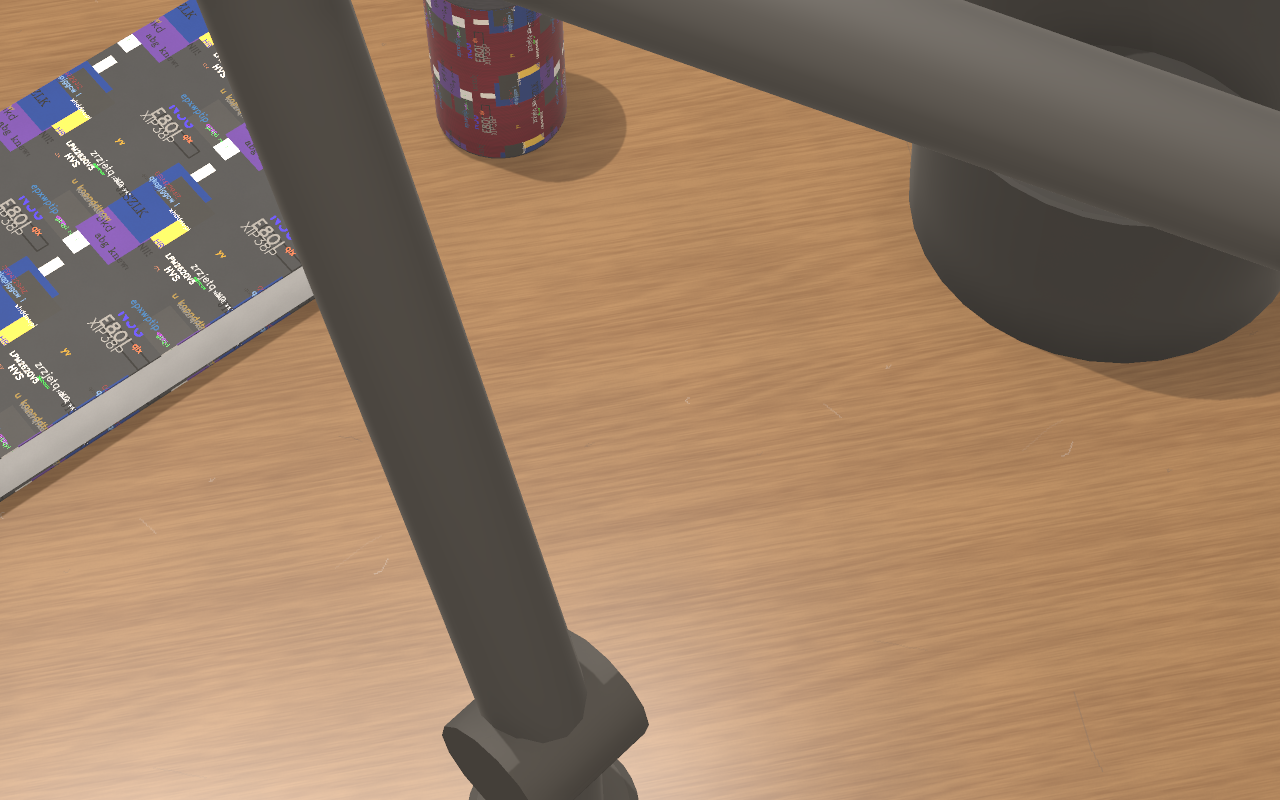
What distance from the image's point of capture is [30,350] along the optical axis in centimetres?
127.0

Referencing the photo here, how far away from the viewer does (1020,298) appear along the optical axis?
4.185 ft

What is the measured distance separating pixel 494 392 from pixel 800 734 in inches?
8.89

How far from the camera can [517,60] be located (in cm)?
129.9

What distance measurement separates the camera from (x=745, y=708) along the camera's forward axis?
3.949 ft

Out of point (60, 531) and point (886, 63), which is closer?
point (886, 63)

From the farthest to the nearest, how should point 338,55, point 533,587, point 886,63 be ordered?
point 533,587
point 338,55
point 886,63

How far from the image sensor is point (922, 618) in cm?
122.6

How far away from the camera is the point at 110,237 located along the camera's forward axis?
1304mm

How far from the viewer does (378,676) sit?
121.4 cm

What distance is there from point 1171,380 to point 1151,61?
190 millimetres

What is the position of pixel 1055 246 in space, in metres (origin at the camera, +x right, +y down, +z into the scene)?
(0.187, -0.069, 1.228)

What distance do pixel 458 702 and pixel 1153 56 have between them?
1.624 feet

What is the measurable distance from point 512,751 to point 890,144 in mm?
452

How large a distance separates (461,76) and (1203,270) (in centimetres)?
36.2

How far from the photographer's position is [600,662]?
1061 mm

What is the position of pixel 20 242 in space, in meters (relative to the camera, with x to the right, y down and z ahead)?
(-0.295, -0.075, 1.303)

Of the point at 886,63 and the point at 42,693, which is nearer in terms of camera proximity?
the point at 886,63

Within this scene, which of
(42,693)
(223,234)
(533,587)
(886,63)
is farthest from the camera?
(223,234)

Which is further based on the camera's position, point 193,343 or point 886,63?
point 193,343

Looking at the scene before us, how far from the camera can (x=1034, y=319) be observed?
128.3cm

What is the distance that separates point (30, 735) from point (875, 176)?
489 mm

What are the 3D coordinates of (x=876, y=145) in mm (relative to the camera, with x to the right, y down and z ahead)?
(118, -127, 1367)
